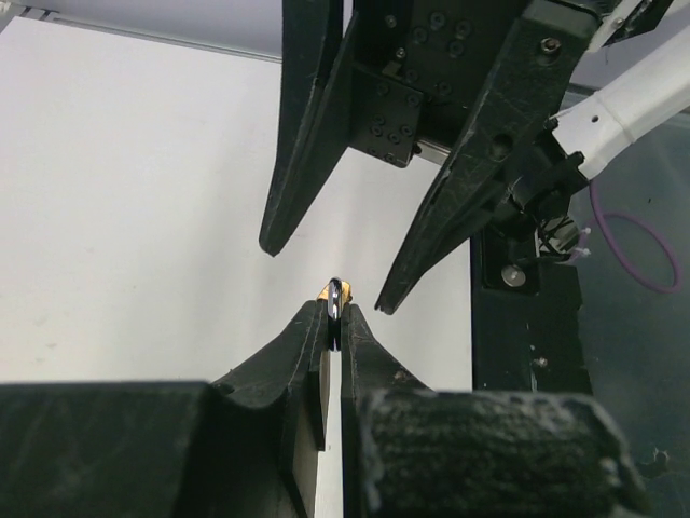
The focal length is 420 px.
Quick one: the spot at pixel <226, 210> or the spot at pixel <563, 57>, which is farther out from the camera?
the spot at pixel <226, 210>
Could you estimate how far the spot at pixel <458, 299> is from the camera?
~50.2 centimetres
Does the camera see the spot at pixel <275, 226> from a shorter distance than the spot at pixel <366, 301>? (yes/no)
yes
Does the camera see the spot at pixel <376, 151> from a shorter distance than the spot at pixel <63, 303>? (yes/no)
yes
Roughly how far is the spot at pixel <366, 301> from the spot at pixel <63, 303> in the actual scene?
~32.4 centimetres
